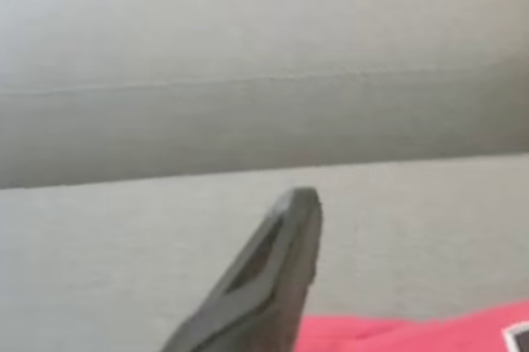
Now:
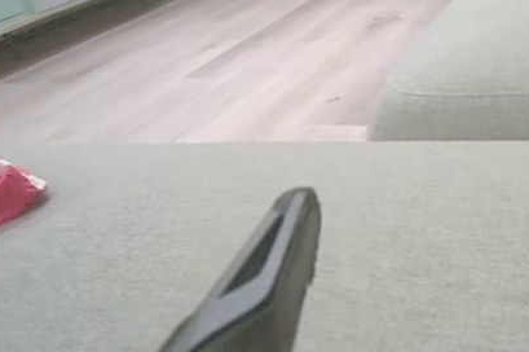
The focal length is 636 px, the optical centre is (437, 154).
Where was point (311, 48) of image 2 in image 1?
out of view
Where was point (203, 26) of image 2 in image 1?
out of view
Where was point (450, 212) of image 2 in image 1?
out of view
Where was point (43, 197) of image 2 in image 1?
out of view
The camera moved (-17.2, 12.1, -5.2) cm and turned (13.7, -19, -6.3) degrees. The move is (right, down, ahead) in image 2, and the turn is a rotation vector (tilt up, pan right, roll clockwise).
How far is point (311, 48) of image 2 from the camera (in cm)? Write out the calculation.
Match in image 1: out of view, so can't triangulate
Estimated depth ≈ 204.4 cm
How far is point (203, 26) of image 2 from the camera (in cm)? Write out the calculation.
Match in image 1: out of view, so can't triangulate
Estimated depth ≈ 251.8 cm
